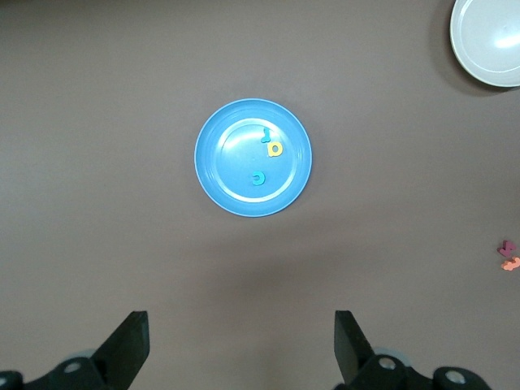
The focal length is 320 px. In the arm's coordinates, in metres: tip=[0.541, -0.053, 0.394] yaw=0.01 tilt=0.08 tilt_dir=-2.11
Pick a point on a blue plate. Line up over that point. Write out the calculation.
Blue plate: at (253, 153)
Where the gripper would land: (265, 199)
Gap right in the image ~ -0.020 m
Gap up in the image ~ 0.079 m
Image right, in the arm's axes = (cos(yaw), sin(yaw)) = (cos(0.01), sin(0.01)) = (1.000, 0.010)
Image up, in the arm's axes = (-sin(yaw), cos(yaw)) = (-0.010, 1.000)
Move = gap right * image right + gap up * image up = -0.020 * (1.000, 0.010) + 0.079 * (-0.010, 1.000) = (-0.021, 0.079) m
Goal = tip + move = (0.541, -0.053) + (-0.021, 0.079) = (0.520, 0.026) m
Length of the move = sqrt((-0.021)**2 + 0.079**2) = 0.082 m
Lined up to begin with (within 0.02 m)? 0.082 >= 0.02, so no
